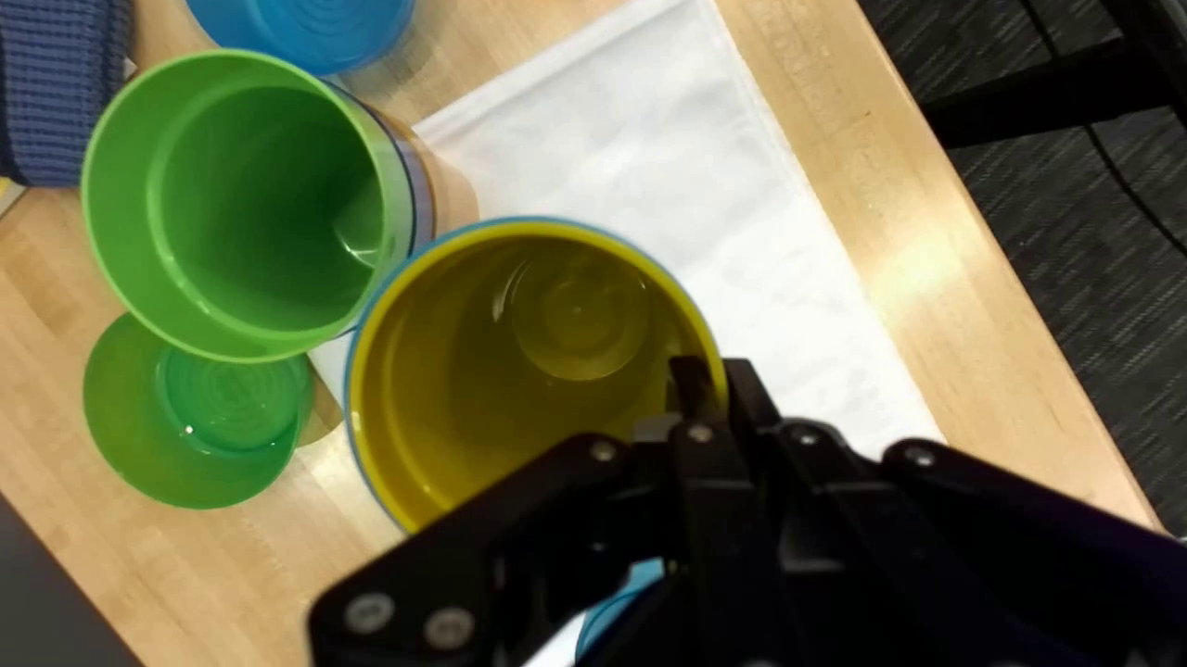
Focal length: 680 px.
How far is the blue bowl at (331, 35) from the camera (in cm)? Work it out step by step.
Actual size ~ 10.3 cm
Edge pixels: (210, 37), (400, 37)
Size in the image = 400 - 210 = 190 px
Distance from the camera = focal length * actual size / size in the image = 680 * 10.3 / 190 = 36.9 cm
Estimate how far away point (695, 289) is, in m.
0.403
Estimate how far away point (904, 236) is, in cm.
39.6
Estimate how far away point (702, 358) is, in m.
0.161
